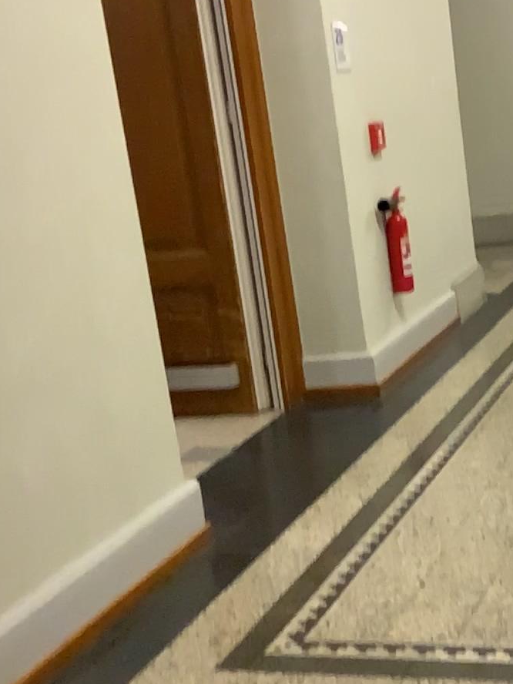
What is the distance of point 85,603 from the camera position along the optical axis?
11.5 ft

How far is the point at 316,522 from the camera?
4.25 meters

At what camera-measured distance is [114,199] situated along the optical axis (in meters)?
3.85

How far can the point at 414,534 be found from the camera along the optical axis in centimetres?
400

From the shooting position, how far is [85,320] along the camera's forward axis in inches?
144

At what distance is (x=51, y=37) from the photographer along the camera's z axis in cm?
357

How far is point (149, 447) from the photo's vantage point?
156 inches

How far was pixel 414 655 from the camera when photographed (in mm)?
3121
